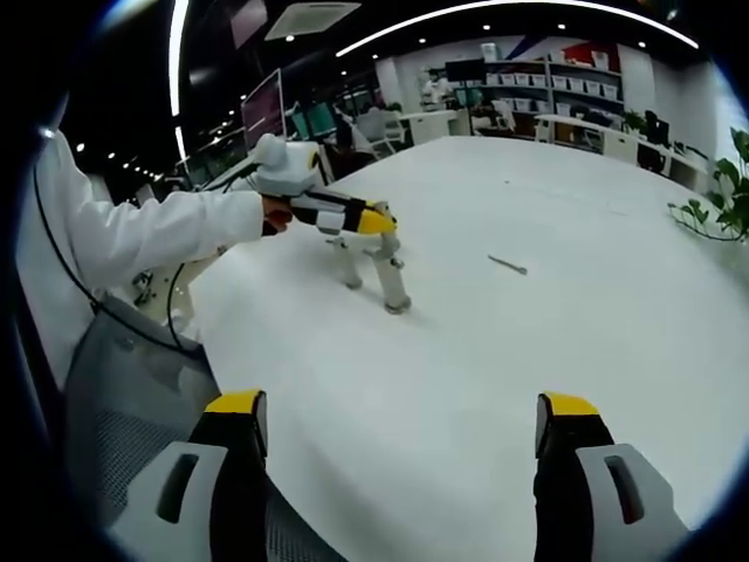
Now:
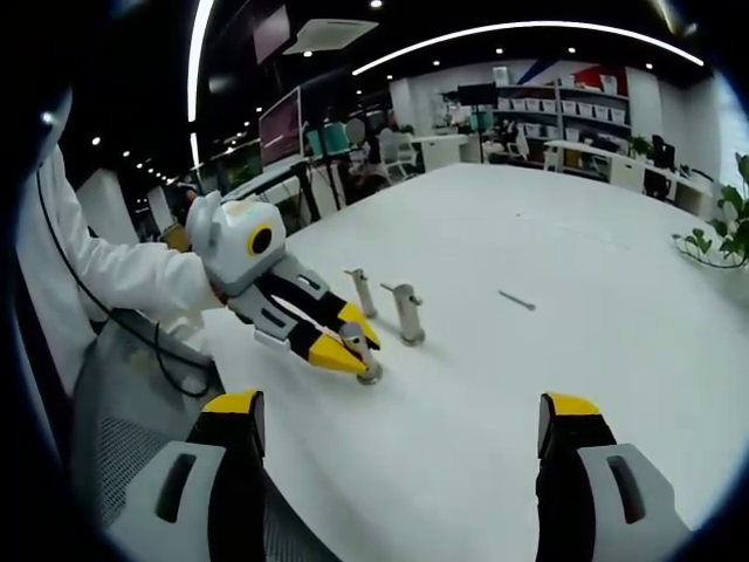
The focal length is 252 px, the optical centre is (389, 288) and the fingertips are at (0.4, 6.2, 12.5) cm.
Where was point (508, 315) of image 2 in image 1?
[498, 280]
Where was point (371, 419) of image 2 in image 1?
[358, 388]
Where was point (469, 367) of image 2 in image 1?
[458, 333]
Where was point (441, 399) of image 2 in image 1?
[429, 368]
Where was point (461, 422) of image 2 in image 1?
[450, 392]
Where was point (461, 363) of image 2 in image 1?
[449, 330]
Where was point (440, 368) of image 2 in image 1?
[426, 335]
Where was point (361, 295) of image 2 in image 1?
[343, 265]
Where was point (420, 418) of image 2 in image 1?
[408, 388]
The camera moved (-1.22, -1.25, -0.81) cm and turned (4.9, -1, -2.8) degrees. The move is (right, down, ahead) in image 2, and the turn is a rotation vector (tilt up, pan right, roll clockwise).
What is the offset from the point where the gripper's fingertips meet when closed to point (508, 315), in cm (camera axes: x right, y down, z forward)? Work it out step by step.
Match in image 1: (498, 280)
Lens distortion: small
With the camera's turn undone = (498, 280) rotated by (-4.9, 1, 2.8) degrees = (503, 307)
Disparity in y = 307 - 315 = -8 px, too small to triangulate
Depth by eye ≈ 25.9 cm
Right of the camera ≈ 13.4 cm
Down from the camera ≈ 3.0 cm
From the fingertips = (right, down, depth) - fingertips = (13.4, 3.0, 25.9) - (0.4, 6.2, 12.5) = (13.0, -3.2, 13.4) cm
Between the fingers? no
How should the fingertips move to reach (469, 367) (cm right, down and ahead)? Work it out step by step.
Match in image 1: (458, 333)
Lens distortion: small
With the camera's turn undone = (458, 333) rotated by (-4.9, 1, 2.8) degrees = (461, 359)
Disparity in x = 461 - 469 = -8 px, too small to triangulate
Depth by eye ≈ 21.8 cm
Right of the camera ≈ 7.5 cm
Down from the camera ≈ 7.3 cm
From the fingertips = (right, down, depth) - fingertips = (7.5, 7.3, 21.8) - (0.4, 6.2, 12.5) = (7.1, 1.1, 9.3) cm
Between the fingers? no
